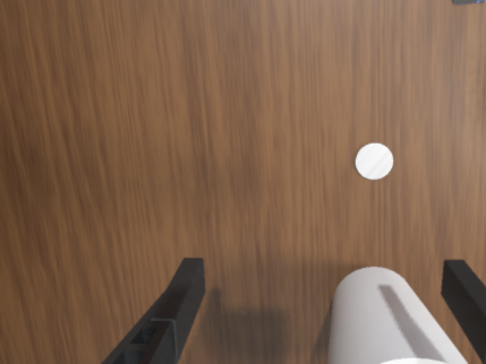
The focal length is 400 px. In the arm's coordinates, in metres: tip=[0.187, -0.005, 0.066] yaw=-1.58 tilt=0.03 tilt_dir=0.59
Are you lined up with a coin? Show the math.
Coin: pixel (374, 161)
Where the gripper would land: (314, 187)
Offset right in the image ≈ 0.038 m
Offset up in the image ≈ 0.018 m
Image right, in the arm's axes = (cos(yaw), sin(yaw)) = (cos(-1.58), sin(-1.58)) = (-0.009, -1.000)
Image up, in the arm's axes = (-sin(yaw), cos(yaw)) = (1.000, -0.009)
Move = offset right * image right + offset up * image up = 0.038 * (-0.009, -1.000) + 0.018 * (1.000, -0.009) = (0.018, -0.038) m
Goal = tip + move = (0.187, -0.005) + (0.018, -0.038) = (0.205, -0.043) m
Distance to move = sqrt(0.018^2 + (-0.038)^2) = 0.042 m
Lined up (within 0.02 m)? 0.042 >= 0.02, so no
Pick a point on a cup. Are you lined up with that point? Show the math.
Cup: pixel (384, 323)
Where the gripper would land: (314, 187)
Offset right in the image ≈ 0.033 m
Offset up in the image ≈ -0.049 m
Image right, in the arm's axes = (cos(yaw), sin(yaw)) = (cos(-1.58), sin(-1.58)) = (-0.009, -1.000)
Image up, in the arm's axes = (-sin(yaw), cos(yaw)) = (1.000, -0.009)
Move = offset right * image right + offset up * image up = 0.033 * (-0.009, -1.000) + (-0.049) * (1.000, -0.009) = (-0.049, -0.033) m
Goal = tip + move = (0.187, -0.005) + (-0.049, -0.033) = (0.138, -0.038) m
Distance to move = sqrt((-0.049)^2 + (-0.033)^2) = 0.059 m
Lined up (within 0.02 m)? 0.059 >= 0.02, so no
